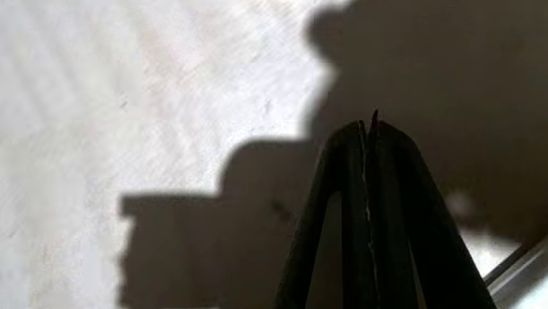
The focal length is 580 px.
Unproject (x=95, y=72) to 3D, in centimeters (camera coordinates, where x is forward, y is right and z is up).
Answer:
(13.5, -4.0, 1.8)

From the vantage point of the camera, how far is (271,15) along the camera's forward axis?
137 mm

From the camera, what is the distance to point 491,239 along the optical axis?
0.13 meters

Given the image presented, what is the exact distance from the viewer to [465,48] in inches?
5.37

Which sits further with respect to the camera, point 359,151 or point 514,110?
point 514,110

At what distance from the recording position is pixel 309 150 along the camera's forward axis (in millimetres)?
134

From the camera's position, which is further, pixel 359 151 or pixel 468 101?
pixel 468 101

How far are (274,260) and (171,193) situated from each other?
2.7cm

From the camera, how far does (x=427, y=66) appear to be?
0.446ft

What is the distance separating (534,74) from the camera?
136mm

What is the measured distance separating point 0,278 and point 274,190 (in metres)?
0.06

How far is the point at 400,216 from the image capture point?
0.318 feet

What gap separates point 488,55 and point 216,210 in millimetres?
73

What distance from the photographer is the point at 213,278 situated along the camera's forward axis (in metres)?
0.13

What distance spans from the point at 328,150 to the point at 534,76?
0.183 ft

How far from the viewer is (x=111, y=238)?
0.13 m

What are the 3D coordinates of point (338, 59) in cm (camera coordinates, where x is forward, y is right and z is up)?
(13.6, 1.5, 2.2)

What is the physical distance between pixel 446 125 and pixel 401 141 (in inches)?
1.01

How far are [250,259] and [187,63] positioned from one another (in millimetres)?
46

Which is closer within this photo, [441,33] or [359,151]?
[359,151]

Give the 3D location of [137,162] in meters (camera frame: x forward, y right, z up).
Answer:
(0.133, -0.030, -0.002)
